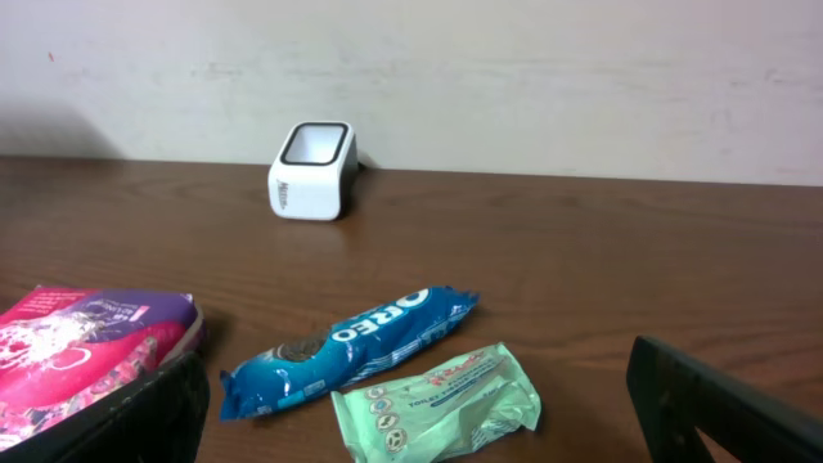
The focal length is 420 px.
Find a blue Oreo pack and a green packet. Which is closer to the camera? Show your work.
Blue Oreo pack: at (354, 346), depth ~ 28.6 cm
Green packet: at (437, 401), depth ~ 24.3 cm
Compare the depths: 24.3 < 28.6
Answer: green packet
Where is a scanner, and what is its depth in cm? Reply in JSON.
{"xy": [311, 172], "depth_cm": 47.6}
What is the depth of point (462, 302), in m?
0.33
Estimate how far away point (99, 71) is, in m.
0.64
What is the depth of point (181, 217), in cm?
51.9
